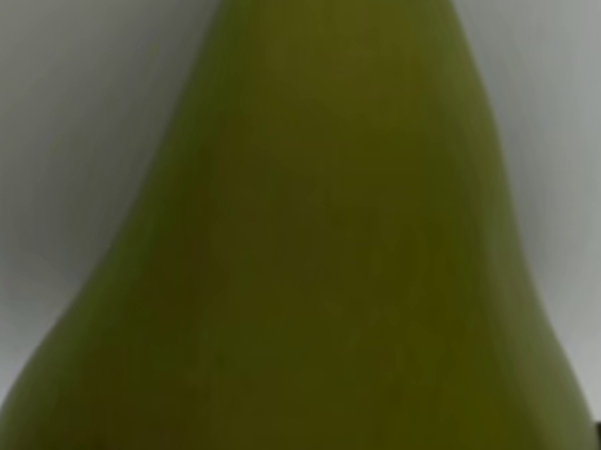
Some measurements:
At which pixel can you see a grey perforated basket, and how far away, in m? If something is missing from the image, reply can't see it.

can't see it

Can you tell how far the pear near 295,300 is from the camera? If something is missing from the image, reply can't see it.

Around 0.086 m.

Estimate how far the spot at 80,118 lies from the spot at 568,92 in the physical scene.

Around 0.067 m.

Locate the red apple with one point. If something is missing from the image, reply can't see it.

can't see it

